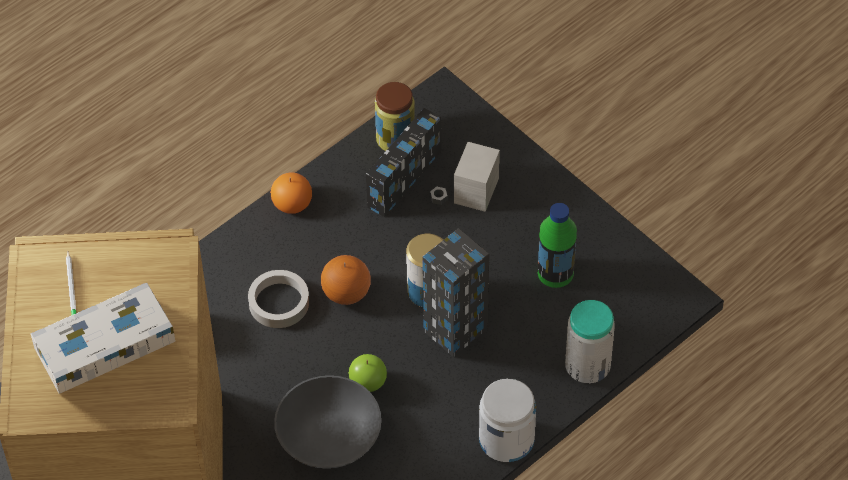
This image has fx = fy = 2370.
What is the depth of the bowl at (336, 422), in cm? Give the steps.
Physical size ≈ 16.4 cm
Edge pixels: (274, 422), (380, 422)
Size in the image = 380 − 274 = 106 px
Distance from the camera = focal length × physical size ÷ size in the image = 2370 × 16.4 ÷ 106 = 366.7 cm
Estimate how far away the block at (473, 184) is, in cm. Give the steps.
Physical size ≈ 10.3 cm
Edge pixels: (468, 206), (484, 146)
Size in the image = √((484 − 468)² + (206 − 146)²) = 62 px
Distance from the camera = focal length × physical size ÷ size in the image = 2370 × 10.3 ÷ 62 = 393.7 cm
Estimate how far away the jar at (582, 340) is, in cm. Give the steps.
Physical size ≈ 6.9 cm
Edge pixels: (567, 339), (612, 343)
Size in the image = √((612 − 567)² + (343 − 339)²) = 45 px
Distance from the camera = focal length × physical size ÷ size in the image = 2370 × 6.9 ÷ 45 = 363.4 cm
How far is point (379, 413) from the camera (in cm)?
366.6
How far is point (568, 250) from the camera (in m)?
3.77
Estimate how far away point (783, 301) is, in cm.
493.6
